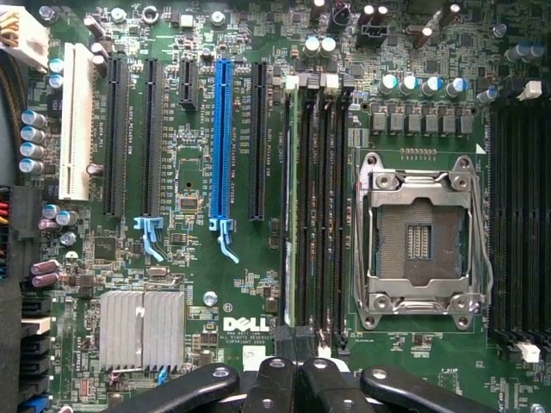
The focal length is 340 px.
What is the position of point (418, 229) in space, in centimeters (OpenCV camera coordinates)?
(8.4, 1.1, 19.8)

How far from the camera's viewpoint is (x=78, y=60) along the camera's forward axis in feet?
0.605

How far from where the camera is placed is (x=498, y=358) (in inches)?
7.89

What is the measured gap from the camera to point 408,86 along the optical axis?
194 mm

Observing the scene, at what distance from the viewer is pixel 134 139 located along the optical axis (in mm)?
197

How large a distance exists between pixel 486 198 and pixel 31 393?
0.282 m

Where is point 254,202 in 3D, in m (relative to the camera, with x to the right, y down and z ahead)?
(-0.012, -0.004, 0.193)

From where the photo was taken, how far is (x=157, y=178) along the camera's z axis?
0.193m

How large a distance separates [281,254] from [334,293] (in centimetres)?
3.8

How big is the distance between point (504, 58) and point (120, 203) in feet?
0.803

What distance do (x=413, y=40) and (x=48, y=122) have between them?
22.1 centimetres

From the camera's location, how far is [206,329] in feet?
0.641

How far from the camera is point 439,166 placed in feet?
0.662

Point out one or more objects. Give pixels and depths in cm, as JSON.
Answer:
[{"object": "motherboard", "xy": [199, 284], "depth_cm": 19.6}, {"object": "processor socket", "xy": [418, 237], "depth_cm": 19.8}]

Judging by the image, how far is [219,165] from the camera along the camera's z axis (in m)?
0.191
